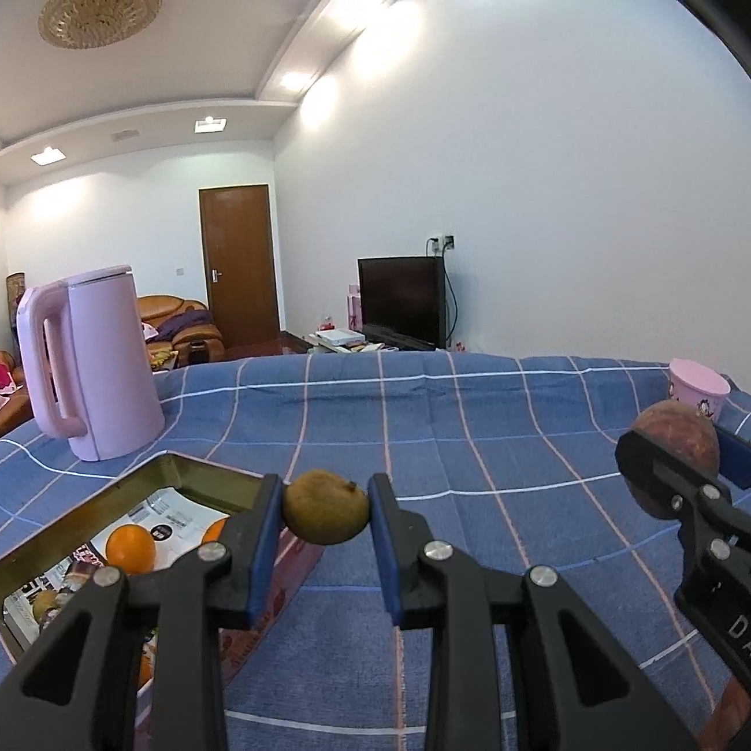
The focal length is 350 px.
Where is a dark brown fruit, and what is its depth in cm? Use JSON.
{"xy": [327, 509], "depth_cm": 10.2}
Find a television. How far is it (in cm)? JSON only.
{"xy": [404, 311], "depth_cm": 180.5}
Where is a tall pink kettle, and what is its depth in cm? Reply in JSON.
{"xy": [80, 332], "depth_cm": 30.2}
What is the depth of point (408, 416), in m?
0.378
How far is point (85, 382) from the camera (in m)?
0.319
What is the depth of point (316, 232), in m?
2.993
